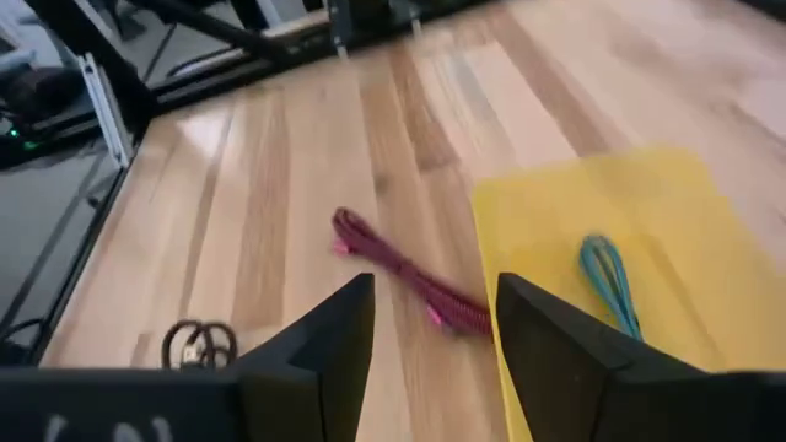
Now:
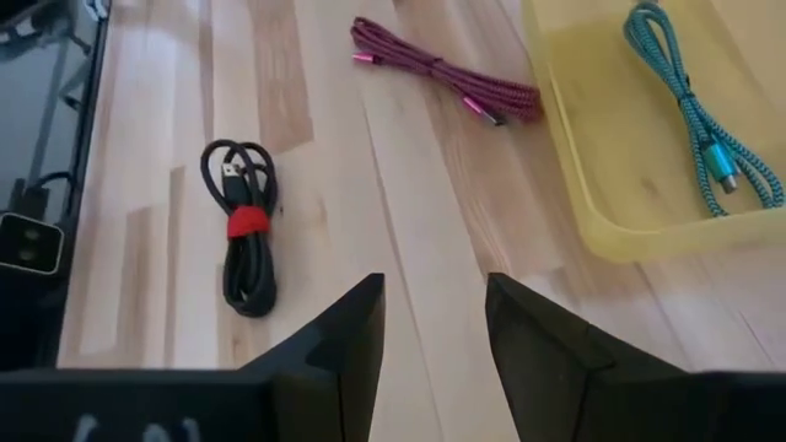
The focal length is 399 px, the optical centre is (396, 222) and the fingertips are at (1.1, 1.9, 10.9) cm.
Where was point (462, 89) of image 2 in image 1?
[426, 295]
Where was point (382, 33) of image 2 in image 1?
[360, 226]
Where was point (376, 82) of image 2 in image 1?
[350, 269]
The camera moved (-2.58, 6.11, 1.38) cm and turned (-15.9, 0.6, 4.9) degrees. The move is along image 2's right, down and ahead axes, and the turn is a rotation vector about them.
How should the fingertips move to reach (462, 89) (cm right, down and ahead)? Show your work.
Same point in image 1: (426, 295)
Lens distortion: small
With the camera's turn undone = (426, 295) rotated by (15.9, -0.6, -4.9) degrees = (423, 181)
Disparity in y = 181 - 89 = 92 px
Pixels from centre = 181 - 222 = -41 px
Depth = (focal length * move down - pixels from centre * move ahead) / disparity = (399 * 6.11 - (-41) * 1.38) / 92 = (2437.89 - (-56.58)) / 92 = 2494.47 / 92 = 27.1 cm
Right of the camera = (x - centre x) * depth / focal length = (462 - 396) * 27.1 / 399 = 4.5 cm
Down from the camera = (y - centre y) * depth / focal length = (89 - 222) * 27.1 / 399 = -9.0 cm
From the fingertips = (right, down, depth) - fingertips = (4.5, -9.0, 27.1) - (1.1, 1.9, 10.9) = (3.4, -10.9, 16.2) cm
Would closing now pinch that exact spot? no
